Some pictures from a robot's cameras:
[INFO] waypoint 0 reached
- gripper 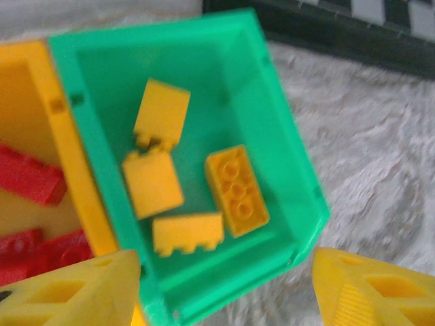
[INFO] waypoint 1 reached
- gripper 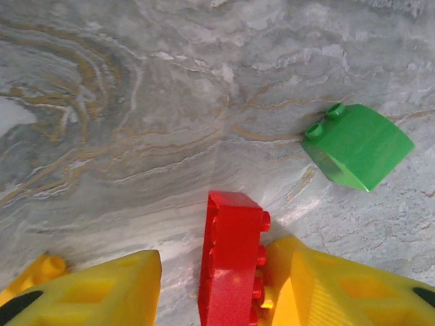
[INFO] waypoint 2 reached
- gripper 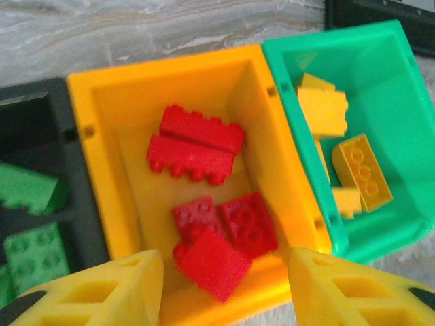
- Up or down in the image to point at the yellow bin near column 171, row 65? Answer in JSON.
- {"answer": "up"}
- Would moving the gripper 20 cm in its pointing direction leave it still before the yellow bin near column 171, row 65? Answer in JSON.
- {"answer": false}
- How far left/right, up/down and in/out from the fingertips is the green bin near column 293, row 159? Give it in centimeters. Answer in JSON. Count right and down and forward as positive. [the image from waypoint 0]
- {"right_cm": 4.4, "down_cm": -0.1, "forward_cm": 8.5}
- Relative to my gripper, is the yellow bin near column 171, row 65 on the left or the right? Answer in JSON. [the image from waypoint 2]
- {"answer": "left"}
